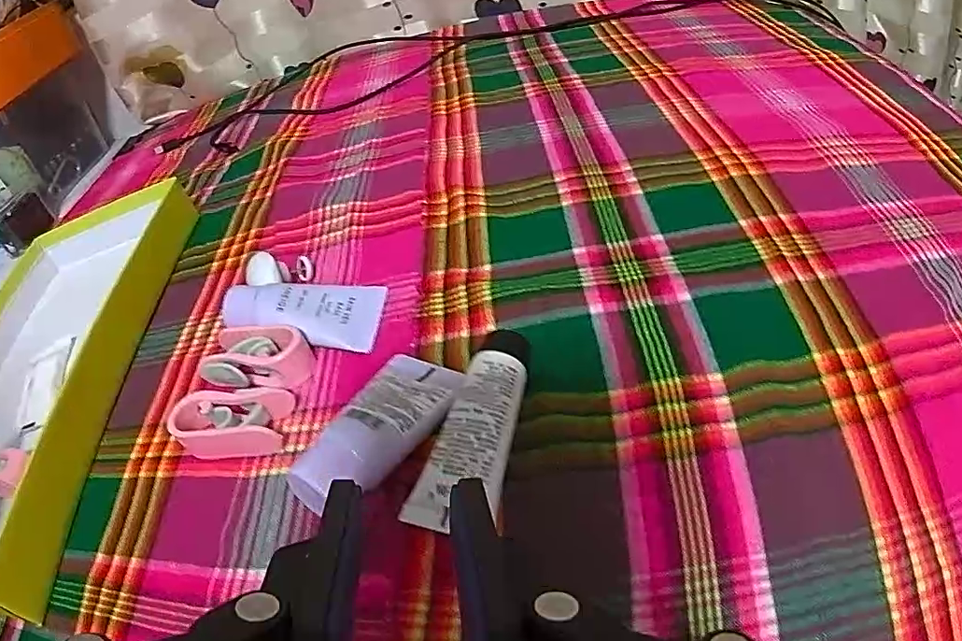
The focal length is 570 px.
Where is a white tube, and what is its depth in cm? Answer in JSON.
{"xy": [332, 316], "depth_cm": 23.8}
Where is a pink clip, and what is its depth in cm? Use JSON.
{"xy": [286, 366], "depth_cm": 21.8}
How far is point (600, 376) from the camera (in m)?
0.186
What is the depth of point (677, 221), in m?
0.225
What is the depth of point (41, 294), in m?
0.374
